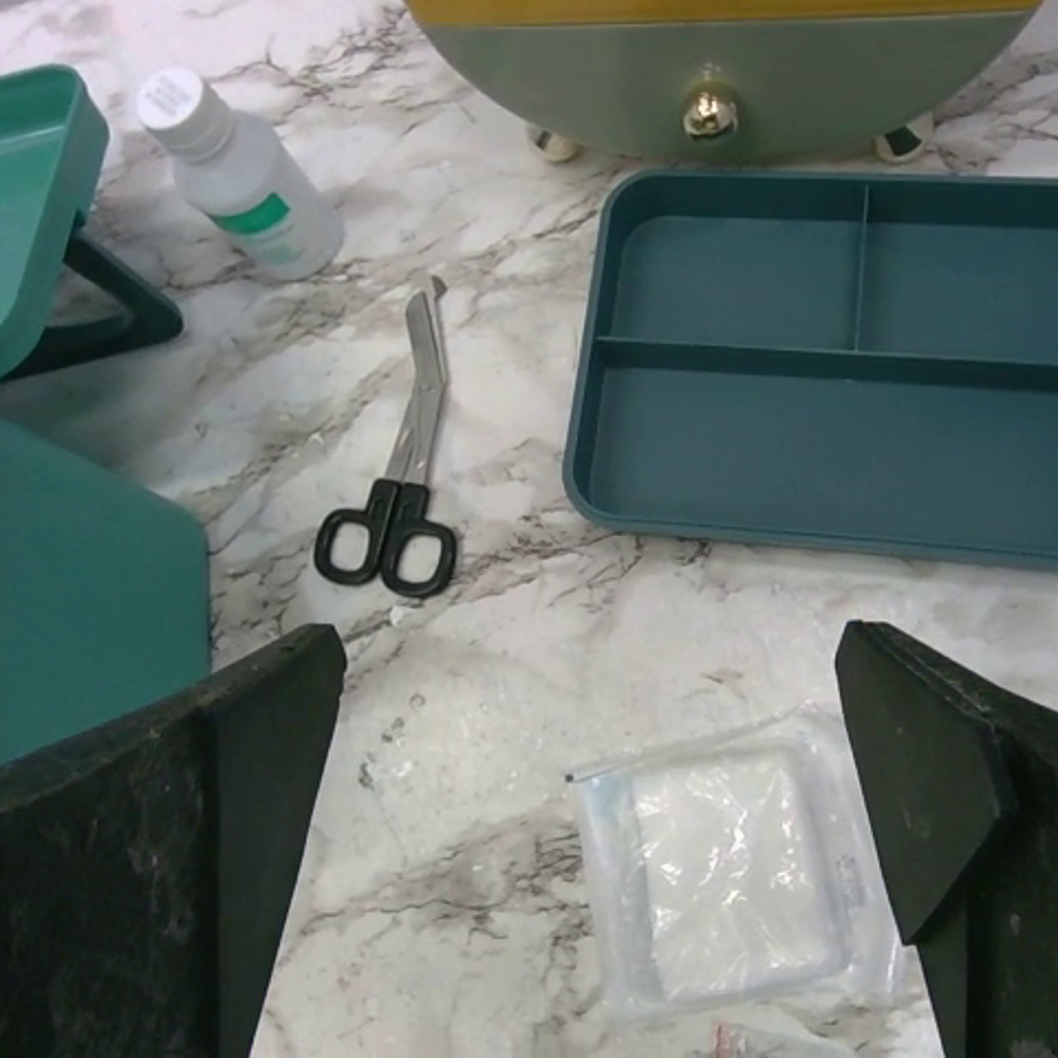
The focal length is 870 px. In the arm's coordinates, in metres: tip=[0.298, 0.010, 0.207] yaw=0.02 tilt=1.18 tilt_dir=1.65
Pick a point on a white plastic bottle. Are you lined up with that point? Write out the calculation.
White plastic bottle: pixel (234, 170)
Going straight down, the gripper lands at: (684, 723)
Error right in the image ≈ -0.166 m
Error up in the image ≈ 0.213 m
Image right, in the arm's axes = (cos(yaw), sin(yaw)) = (cos(0.02), sin(0.02)) = (1.000, 0.020)
Image up, in the arm's axes = (-sin(yaw), cos(yaw)) = (-0.020, 1.000)
Move = error right · image right + error up · image up = -0.166 · (1.000, 0.020) + 0.213 · (-0.020, 1.000) = (-0.170, 0.210) m
Goal = tip + move = (0.298, 0.010) + (-0.170, 0.210) = (0.128, 0.220) m
Length of the move = √((-0.170)² + 0.210²) = 0.270 m
Lined up (within 0.02 m)? 0.270 ≥ 0.02, so no
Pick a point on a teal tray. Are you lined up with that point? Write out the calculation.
Teal tray: pixel (891, 364)
Going straight down, the gripper lands at: (684, 723)
Error right in the image ≈ 0.088 m
Error up in the image ≈ 0.134 m
Image right, in the arm's axes = (cos(yaw), sin(yaw)) = (cos(0.02), sin(0.02)) = (1.000, 0.020)
Image up, in the arm's axes = (-sin(yaw), cos(yaw)) = (-0.020, 1.000)
Move = error right · image right + error up · image up = 0.088 · (1.000, 0.020) + 0.134 · (-0.020, 1.000) = (0.085, 0.136) m
Goal = tip + move = (0.298, 0.010) + (0.085, 0.136) = (0.383, 0.146) m
Length of the move = √(0.085² + 0.136²) = 0.160 m
Lined up (within 0.02 m)? 0.160 ≥ 0.02, so no
